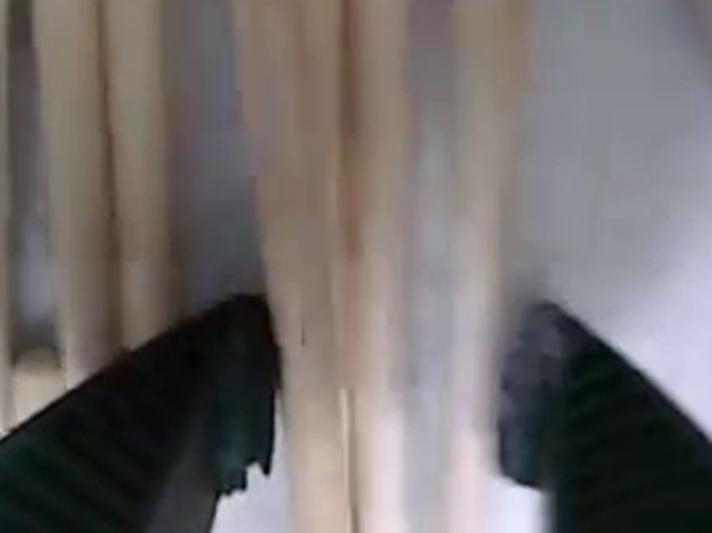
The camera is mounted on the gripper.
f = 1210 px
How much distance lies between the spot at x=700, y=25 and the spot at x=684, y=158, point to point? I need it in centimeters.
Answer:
approx. 1.6 centimeters
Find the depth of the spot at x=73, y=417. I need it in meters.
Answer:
approx. 0.111 meters
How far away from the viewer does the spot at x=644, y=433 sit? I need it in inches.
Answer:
approx. 4.3 inches
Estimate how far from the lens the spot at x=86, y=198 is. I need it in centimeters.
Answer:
approx. 13.9 centimeters
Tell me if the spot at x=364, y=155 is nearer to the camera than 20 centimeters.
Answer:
yes
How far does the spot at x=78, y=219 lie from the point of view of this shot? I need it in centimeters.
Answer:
approx. 14.0 centimeters
